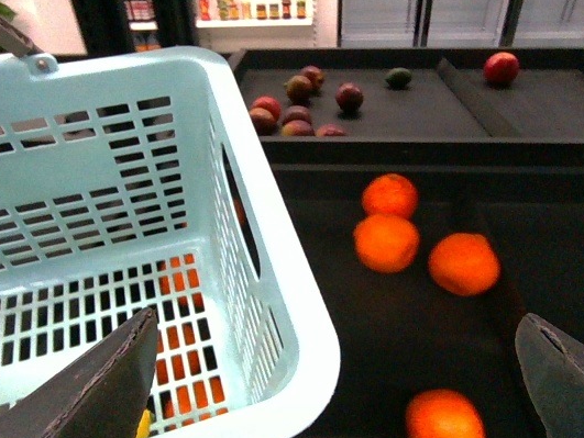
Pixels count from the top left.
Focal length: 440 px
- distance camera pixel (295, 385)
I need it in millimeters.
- Looks like 172 millimeters.
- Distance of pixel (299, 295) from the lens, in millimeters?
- Its depth is about 203 millimeters.
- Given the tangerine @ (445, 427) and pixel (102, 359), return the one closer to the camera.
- Pixel (102, 359) is the nearer one.
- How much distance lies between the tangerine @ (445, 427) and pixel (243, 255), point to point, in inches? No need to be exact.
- About 11 inches.
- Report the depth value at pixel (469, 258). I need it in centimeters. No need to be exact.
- Roughly 61 centimeters from the viewpoint.
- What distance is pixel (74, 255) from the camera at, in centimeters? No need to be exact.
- It's 41 centimeters away.
